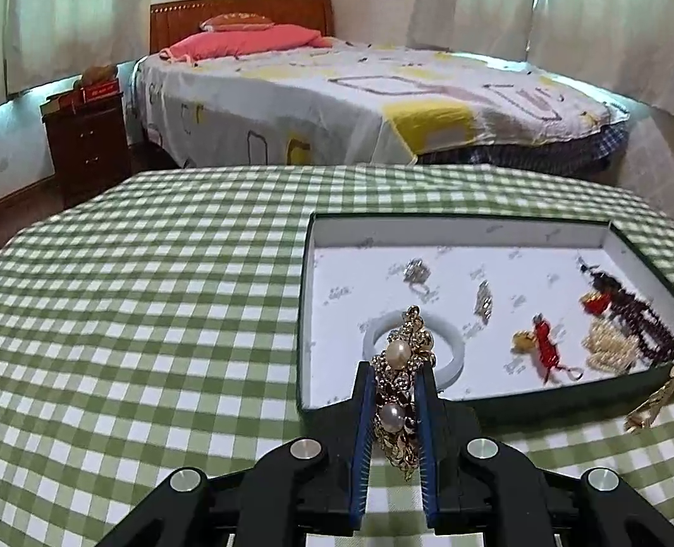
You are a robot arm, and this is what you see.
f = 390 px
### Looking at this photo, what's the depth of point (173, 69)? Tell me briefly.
1385 millimetres, roughly.

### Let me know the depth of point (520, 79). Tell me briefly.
Maybe 1273 millimetres.

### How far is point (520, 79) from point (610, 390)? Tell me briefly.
Somewhere around 1471 millimetres.

